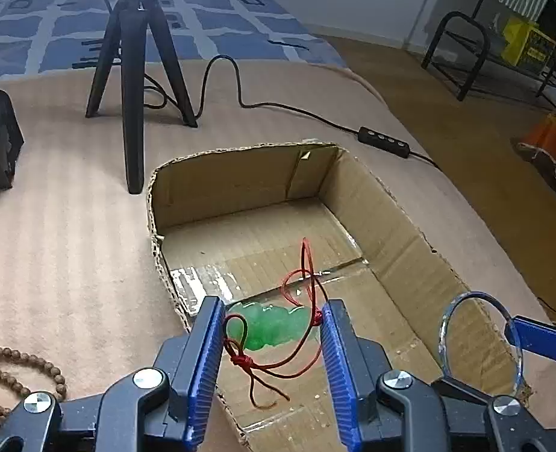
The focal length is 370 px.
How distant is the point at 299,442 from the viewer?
0.641 feet

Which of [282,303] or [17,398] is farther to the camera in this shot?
[282,303]

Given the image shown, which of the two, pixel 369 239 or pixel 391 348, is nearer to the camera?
pixel 391 348

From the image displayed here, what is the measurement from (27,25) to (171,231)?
59.8 centimetres

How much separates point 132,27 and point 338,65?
0.449 metres

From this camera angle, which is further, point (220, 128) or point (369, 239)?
point (220, 128)

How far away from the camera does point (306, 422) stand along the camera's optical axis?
0.671 feet

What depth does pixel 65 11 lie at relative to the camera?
578 millimetres

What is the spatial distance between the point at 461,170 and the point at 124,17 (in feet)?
3.793

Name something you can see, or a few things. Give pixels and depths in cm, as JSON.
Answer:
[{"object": "green pendant", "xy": [273, 326], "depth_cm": 12.3}]

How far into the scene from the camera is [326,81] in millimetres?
539

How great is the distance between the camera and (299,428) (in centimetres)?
20.2

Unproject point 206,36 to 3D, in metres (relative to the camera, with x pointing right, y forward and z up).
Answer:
(-0.126, 0.589, 0.335)

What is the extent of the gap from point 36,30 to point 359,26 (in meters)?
1.633

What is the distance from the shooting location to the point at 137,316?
230 mm

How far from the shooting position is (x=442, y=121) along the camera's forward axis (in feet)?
4.423

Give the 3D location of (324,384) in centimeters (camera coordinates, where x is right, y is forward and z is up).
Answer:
(3.0, 22.5, -10.3)

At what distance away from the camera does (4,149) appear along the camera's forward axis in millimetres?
254
